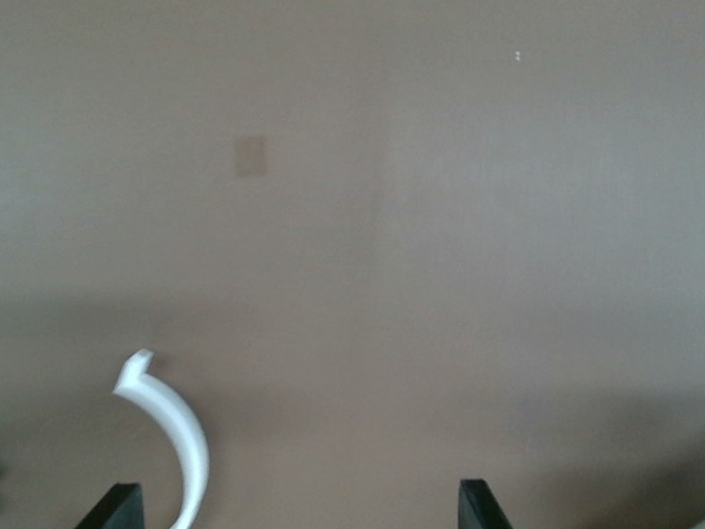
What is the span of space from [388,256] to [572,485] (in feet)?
0.81

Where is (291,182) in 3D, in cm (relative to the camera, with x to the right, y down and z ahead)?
(-4.6, -6.1, 40.1)

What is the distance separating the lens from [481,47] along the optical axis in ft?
1.35

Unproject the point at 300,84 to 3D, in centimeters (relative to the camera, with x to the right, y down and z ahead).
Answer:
(-3.8, -13.2, 39.9)

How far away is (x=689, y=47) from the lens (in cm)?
43.0

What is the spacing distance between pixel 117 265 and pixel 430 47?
284mm

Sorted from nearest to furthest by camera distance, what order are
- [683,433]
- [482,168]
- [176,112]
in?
[176,112]
[482,168]
[683,433]

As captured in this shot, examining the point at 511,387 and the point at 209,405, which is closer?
the point at 209,405

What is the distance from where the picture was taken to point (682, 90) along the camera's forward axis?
0.43m

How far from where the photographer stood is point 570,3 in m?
0.42

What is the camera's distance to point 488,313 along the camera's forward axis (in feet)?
1.39

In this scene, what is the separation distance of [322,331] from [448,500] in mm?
175

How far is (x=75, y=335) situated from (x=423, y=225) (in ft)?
0.90

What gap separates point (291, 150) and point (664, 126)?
29.5cm

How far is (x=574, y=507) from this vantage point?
44.0 centimetres

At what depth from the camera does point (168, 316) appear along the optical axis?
1.299 ft

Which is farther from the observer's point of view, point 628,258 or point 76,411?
point 628,258

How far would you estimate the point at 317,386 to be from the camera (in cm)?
41.1

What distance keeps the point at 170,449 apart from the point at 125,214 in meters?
0.18

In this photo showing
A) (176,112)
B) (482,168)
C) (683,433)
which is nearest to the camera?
(176,112)

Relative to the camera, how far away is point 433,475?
42.5cm

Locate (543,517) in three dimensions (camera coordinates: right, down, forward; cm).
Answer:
(15.9, 21.1, 43.7)

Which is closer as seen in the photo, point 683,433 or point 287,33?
point 287,33
